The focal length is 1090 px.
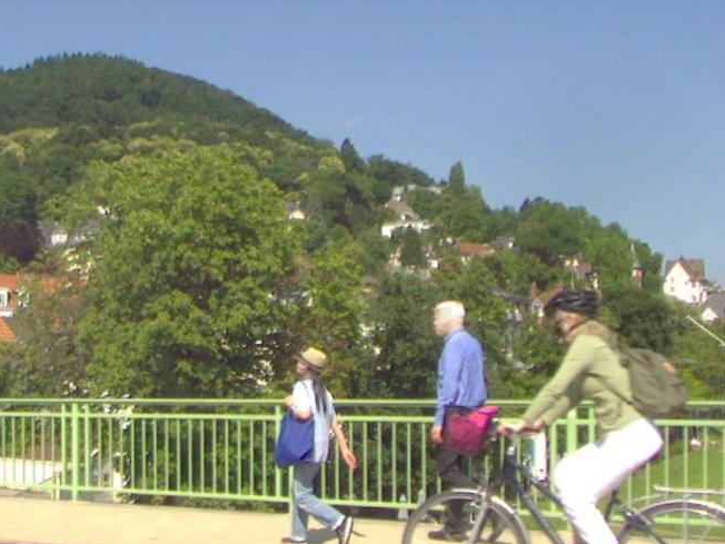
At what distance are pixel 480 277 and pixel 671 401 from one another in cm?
5105

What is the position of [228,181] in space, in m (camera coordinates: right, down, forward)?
(-4.13, -2.69, 33.96)

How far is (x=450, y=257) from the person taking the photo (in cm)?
6659

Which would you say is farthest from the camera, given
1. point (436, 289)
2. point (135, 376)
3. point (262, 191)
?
point (436, 289)

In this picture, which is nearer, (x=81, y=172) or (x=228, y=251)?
(x=228, y=251)

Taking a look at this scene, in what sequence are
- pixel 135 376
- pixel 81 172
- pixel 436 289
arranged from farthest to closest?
pixel 436 289
pixel 81 172
pixel 135 376

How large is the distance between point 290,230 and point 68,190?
8200 mm

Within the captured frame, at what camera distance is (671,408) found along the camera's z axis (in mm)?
5764

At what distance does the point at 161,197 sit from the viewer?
35083 millimetres

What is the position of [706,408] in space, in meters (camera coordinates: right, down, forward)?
(1.59, 0.65, 5.72)

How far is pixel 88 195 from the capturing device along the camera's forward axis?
40.0 meters

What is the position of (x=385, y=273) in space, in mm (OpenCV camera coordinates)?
(963, 87, 58085)

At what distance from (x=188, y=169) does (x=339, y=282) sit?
7480 mm

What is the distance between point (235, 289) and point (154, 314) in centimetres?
259

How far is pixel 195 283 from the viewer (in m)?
36.0

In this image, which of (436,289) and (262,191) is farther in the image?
(436,289)

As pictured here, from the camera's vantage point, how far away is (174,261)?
3307 centimetres

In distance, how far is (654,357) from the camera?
19.4ft

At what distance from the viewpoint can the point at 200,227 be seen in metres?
33.2

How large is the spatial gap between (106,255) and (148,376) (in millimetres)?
3790

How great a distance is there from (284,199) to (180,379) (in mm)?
9870

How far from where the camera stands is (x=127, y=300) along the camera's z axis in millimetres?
33272

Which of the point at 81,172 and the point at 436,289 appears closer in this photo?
the point at 81,172
